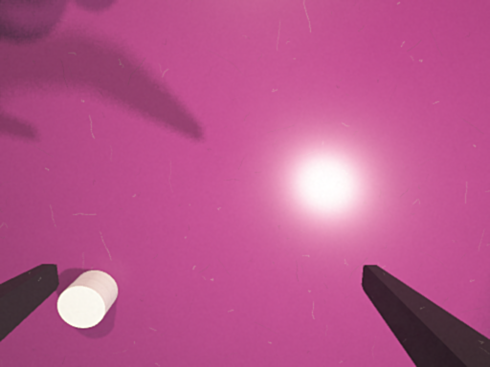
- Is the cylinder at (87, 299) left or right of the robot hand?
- left
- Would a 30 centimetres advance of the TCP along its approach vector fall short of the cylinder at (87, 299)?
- no
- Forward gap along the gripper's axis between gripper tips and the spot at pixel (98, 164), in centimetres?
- 15 centimetres
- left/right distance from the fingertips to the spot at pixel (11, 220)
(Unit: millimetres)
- 186 millimetres to the left
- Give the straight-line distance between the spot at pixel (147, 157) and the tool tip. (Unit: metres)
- 0.17 metres
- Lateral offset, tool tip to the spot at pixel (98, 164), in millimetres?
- 108 millimetres to the left
